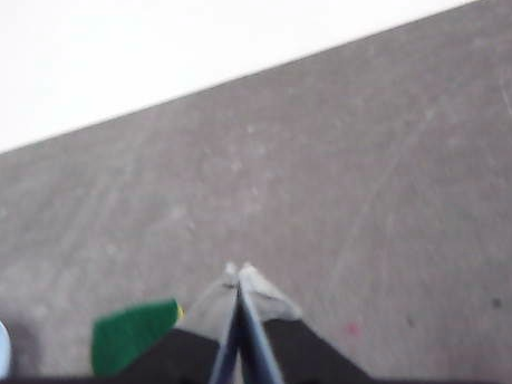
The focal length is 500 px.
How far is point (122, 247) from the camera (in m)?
0.509
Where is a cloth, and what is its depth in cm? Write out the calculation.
Pixel: (134, 335)
Endpoints: (91, 360), (165, 300)
Size in pixels = sqrt((165 - 91)^2 + (360 - 300)^2) = 95 px
Actual size ≈ 6.4 cm
Distance from the camera = focal length * actual size / size in pixels = 500 * 6.4 / 95 = 33.7 cm
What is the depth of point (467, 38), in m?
0.629
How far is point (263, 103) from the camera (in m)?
0.683
